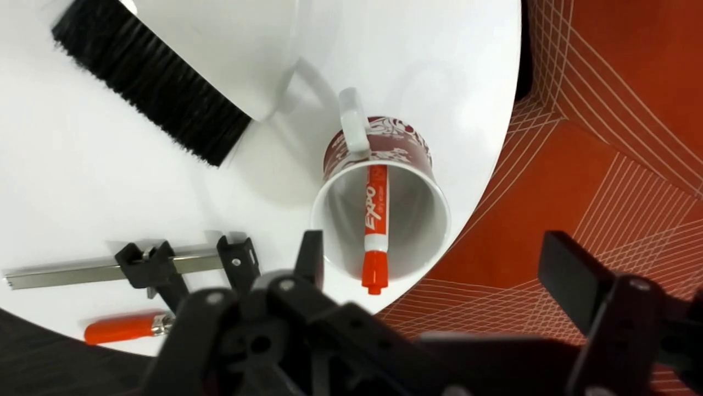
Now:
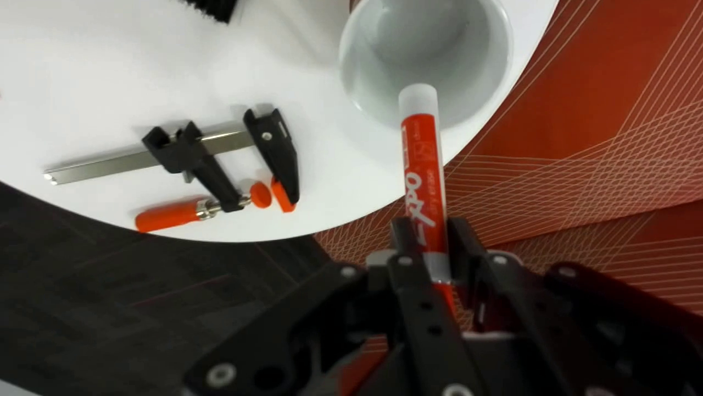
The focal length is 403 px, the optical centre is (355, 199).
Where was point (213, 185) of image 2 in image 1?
[174, 302]
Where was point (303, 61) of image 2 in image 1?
[279, 201]
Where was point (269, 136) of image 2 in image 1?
[238, 262]
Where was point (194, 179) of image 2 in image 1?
[157, 295]
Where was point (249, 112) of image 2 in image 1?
[223, 238]
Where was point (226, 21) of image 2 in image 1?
[217, 165]
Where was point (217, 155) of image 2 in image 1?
[185, 274]
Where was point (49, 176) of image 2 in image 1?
[6, 280]
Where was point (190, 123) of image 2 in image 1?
[164, 243]
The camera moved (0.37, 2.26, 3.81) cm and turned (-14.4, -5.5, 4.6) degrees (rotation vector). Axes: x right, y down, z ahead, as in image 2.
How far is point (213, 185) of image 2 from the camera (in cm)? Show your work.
Match in image 1: (174, 302)
Lens distortion: small
With the camera's turn undone = (174, 302) rotated by (14.4, 5.5, -4.6) degrees = (228, 208)
Shift in y = 208 - 185 = 23 px
Pixels from centre = 208 - 199 = 9 px
Depth = (focal length · move down - pixels from centre · move ahead) / shift = (403 · 2.26 - 9 · 3.81) / 23 = (910.78 - 34.29) / 23 = 876.49 / 23 = 38.1 cm
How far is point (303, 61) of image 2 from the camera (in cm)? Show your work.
Match in image 1: (279, 201)
Lens distortion: small
With the camera's turn undone = (279, 201) rotated by (14.4, 5.5, -4.6) degrees = (313, 103)
Shift in y = 103 - 61 = 42 px
Pixels from centre = 103 - 199 = -96 px
Depth = (focal length · move down - pixels from centre · move ahead) / shift = (403 · 2.26 - (-96) · 3.81) / 42 = (910.78 - (-365.76)) / 42 = 1276.54 / 42 = 30.4 cm
